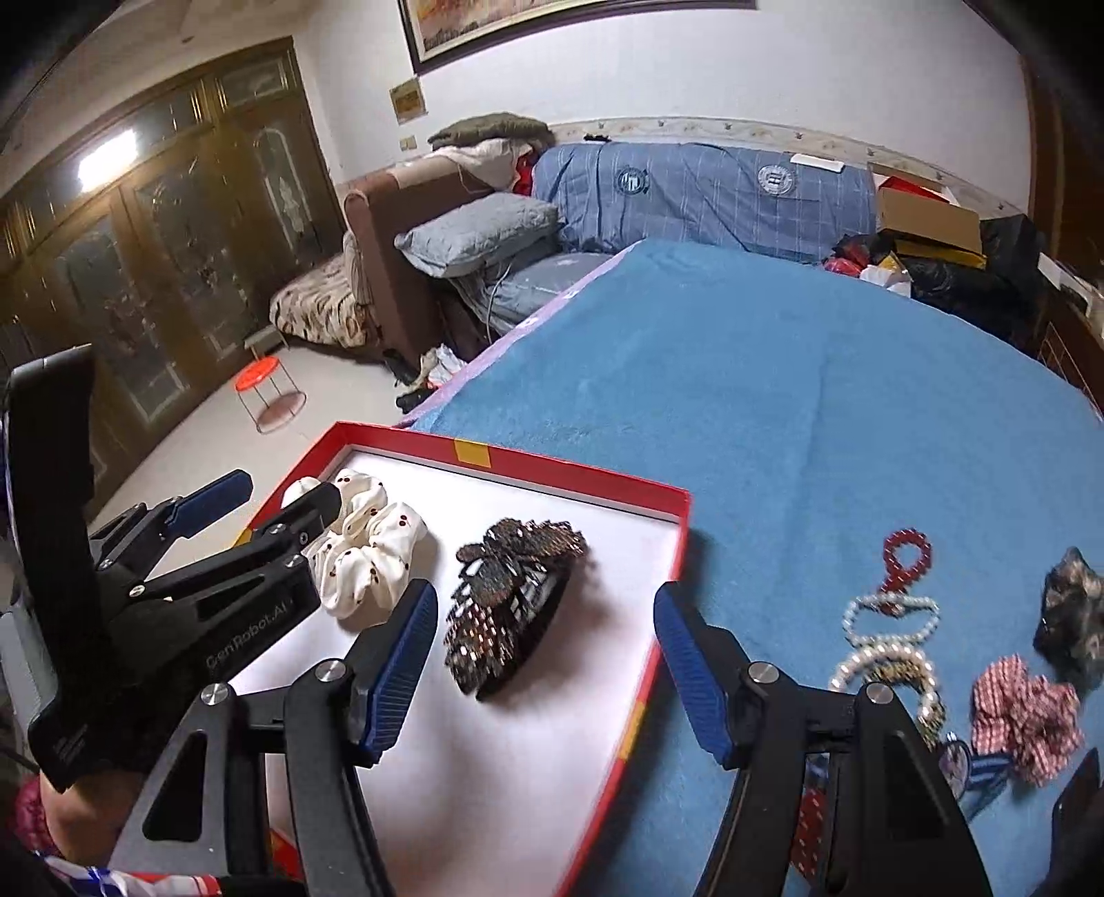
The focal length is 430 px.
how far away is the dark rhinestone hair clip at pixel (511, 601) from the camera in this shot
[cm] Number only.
16.7

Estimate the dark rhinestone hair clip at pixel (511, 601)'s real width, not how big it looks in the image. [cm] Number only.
4.5

